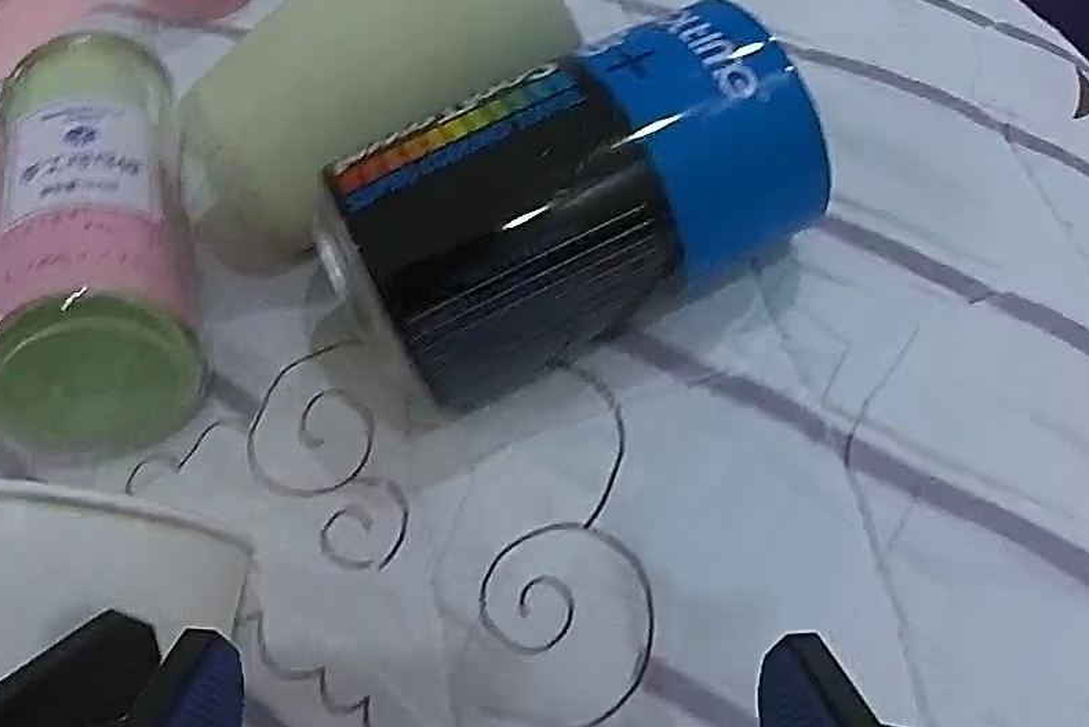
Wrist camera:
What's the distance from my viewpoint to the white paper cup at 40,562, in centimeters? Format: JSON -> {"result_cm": 14.2}
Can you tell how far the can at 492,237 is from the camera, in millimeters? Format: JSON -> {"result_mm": 169}
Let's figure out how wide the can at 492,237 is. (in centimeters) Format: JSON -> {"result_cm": 5.8}
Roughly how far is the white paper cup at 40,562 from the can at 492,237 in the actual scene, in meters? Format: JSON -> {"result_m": 0.109}
